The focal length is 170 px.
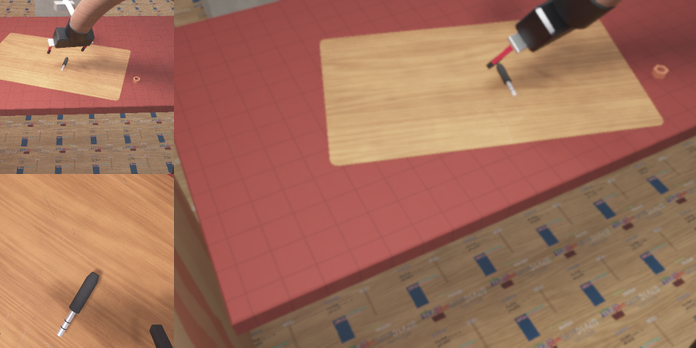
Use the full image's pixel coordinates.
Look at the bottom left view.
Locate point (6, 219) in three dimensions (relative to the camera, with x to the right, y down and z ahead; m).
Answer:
(-0.083, -0.044, 0.169)

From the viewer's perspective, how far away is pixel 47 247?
167mm

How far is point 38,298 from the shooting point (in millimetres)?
169

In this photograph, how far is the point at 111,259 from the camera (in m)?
0.164

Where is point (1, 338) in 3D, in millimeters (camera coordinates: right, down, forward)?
(-91, 83, 173)

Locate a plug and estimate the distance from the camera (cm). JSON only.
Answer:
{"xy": [79, 300], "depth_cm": 15.5}

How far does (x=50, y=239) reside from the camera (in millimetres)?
167

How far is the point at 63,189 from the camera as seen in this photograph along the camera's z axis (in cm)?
16.5

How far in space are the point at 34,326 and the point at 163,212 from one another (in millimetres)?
170

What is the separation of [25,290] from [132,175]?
156mm

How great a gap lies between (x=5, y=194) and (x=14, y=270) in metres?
0.079

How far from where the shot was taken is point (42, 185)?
0.166 meters

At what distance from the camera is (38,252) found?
0.168 m

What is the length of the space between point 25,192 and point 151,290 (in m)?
0.159

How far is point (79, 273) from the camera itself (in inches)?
6.54
